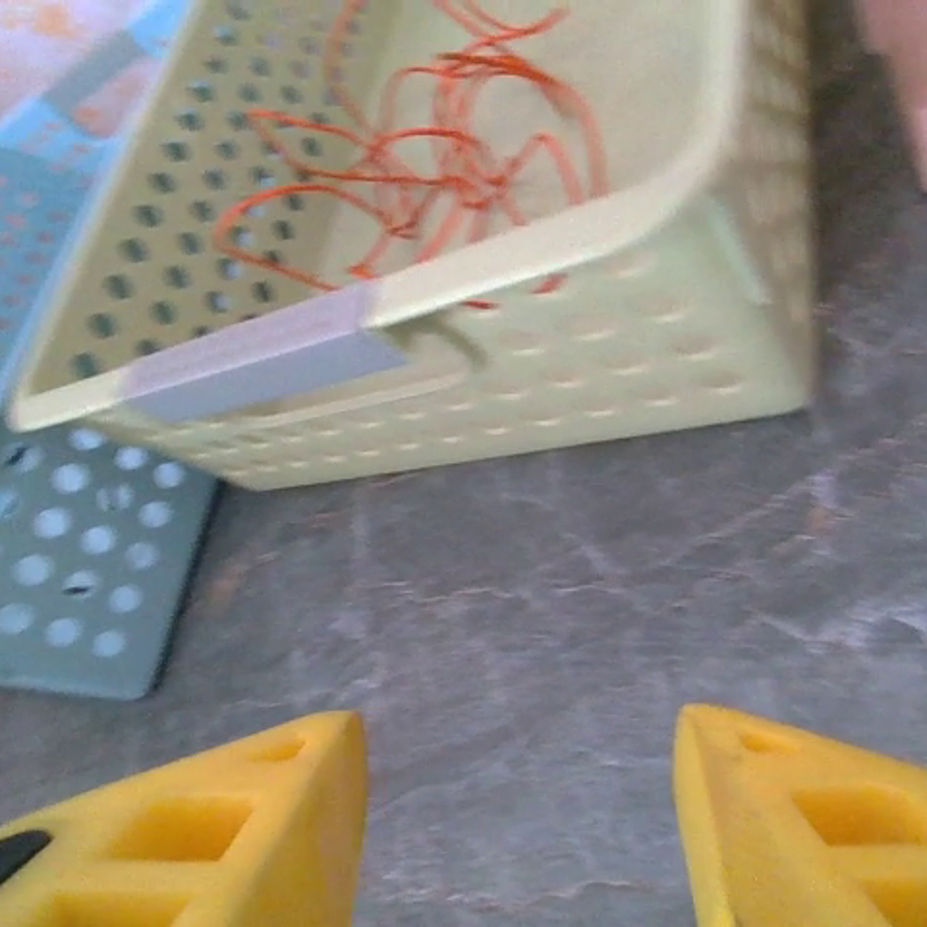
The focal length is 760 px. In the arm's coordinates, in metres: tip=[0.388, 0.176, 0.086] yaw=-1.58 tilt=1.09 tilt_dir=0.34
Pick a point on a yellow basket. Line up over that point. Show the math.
Yellow basket: at (199, 356)
Spot straight below the gripper: (722, 797)
Error right in the picture: about -0.069 m
Error up in the picture: about 0.080 m
Picture right, in the arm's axes = (cos(yaw), sin(yaw)) = (cos(-1.58), sin(-1.58)) = (-0.009, -1.000)
Picture up, in the arm's axes = (-sin(yaw), cos(yaw)) = (1.000, -0.009)
Move = error right * picture right + error up * picture up = -0.069 * (-0.009, -1.000) + 0.080 * (1.000, -0.009) = (0.081, 0.068) m
New position = tip + move = (0.388, 0.176) + (0.081, 0.068) = (0.469, 0.244) m
Distance to move = sqrt(0.081^2 + 0.068^2) = 0.106 m
Lined up before the move (within 0.02 m)? 0.106 >= 0.02, so no
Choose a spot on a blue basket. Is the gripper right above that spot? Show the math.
Blue basket: at (39, 549)
Spot straight below the gripper: (722, 797)
Error right in the picture: about -0.179 m
Error up in the picture: about 0.072 m
Picture right, in the arm's axes = (cos(yaw), sin(yaw)) = (cos(-1.58), sin(-1.58)) = (-0.009, -1.000)
Picture up, in the arm's axes = (-sin(yaw), cos(yaw)) = (1.000, -0.009)
Move = error right * picture right + error up * picture up = -0.179 * (-0.009, -1.000) + 0.072 * (1.000, -0.009) = (0.074, 0.178) m
New position = tip + move = (0.388, 0.176) + (0.074, 0.178) = (0.462, 0.354) m
Distance to move = sqrt(0.074^2 + 0.178^2) = 0.193 m
Lined up (within 0.02 m)? 0.193 >= 0.02, so no
